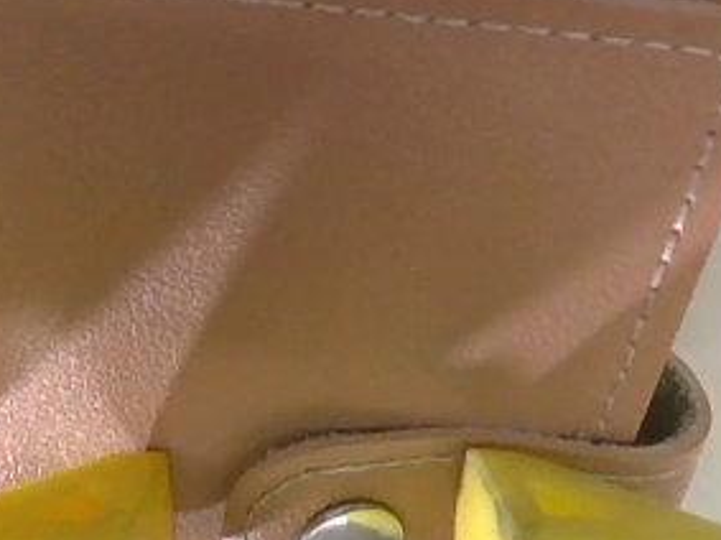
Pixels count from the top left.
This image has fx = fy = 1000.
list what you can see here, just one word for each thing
leather, stitching, strap, snap, fingers
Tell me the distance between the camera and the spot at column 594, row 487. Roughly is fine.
9cm.
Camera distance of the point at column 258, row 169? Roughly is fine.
About 8cm from the camera.
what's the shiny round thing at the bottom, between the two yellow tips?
a metal snap button
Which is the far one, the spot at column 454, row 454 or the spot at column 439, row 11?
I'd go with the spot at column 454, row 454.
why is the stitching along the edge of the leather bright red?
the stitching isn't red, it's a pale whitish color.
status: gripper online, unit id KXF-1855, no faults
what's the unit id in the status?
the unit id is KXF-1855.
